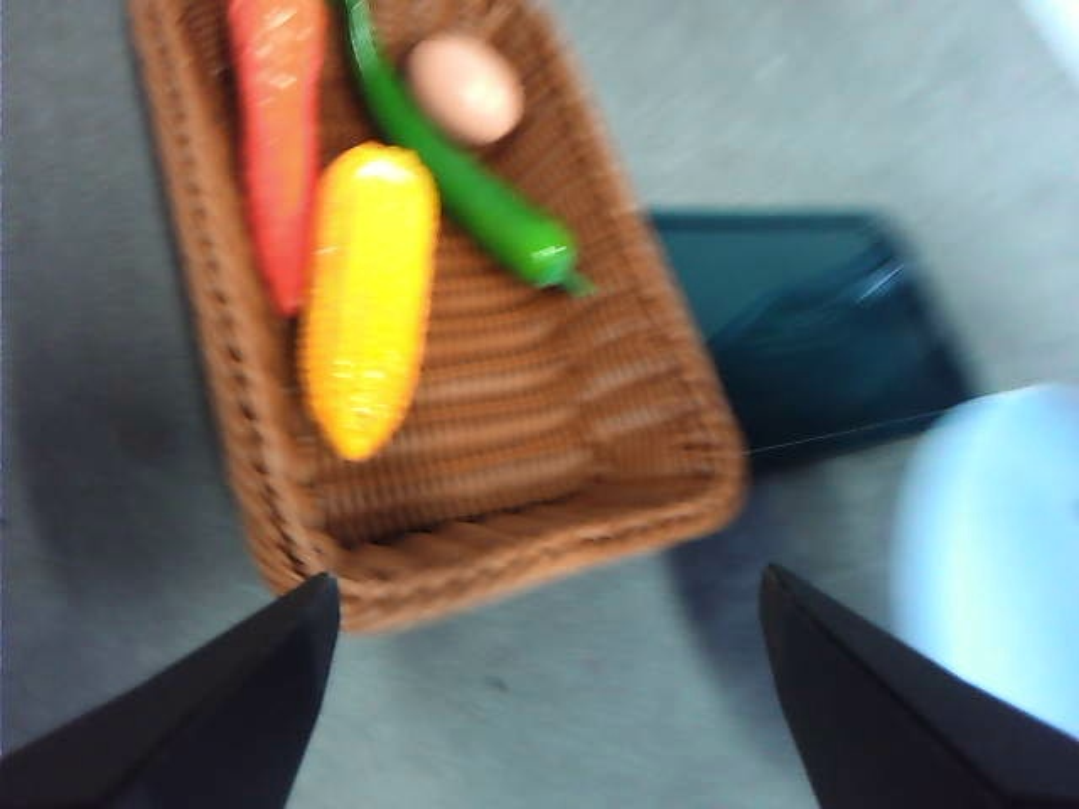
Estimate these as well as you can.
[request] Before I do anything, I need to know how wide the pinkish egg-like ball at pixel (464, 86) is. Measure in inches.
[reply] About 2.4 inches
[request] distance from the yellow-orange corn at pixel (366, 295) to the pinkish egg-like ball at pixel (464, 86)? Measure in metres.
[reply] About 0.144 metres
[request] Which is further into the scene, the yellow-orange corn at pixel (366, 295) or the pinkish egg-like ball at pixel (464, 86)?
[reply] The pinkish egg-like ball
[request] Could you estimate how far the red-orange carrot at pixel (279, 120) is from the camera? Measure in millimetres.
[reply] About 313 millimetres
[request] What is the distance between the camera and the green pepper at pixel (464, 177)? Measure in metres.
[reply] About 0.364 metres
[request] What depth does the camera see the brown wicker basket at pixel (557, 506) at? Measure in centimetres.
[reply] About 33.3 centimetres
